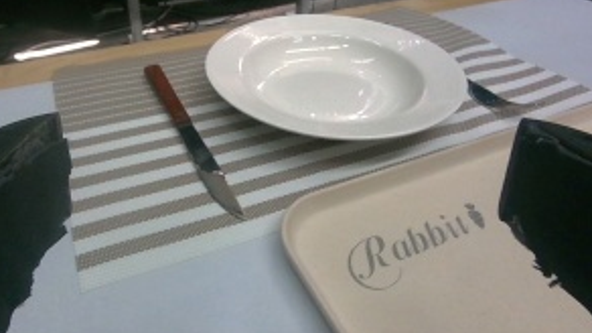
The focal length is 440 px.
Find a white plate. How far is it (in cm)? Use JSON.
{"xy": [337, 78], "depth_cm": 40.7}
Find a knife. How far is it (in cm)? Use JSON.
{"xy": [211, 175], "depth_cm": 30.5}
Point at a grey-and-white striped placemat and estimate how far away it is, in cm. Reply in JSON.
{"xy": [149, 222], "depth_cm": 27.2}
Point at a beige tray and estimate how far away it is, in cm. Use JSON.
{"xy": [426, 293], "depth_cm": 22.9}
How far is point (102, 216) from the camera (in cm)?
27.6
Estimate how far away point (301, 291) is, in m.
0.234
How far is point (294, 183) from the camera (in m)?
0.301
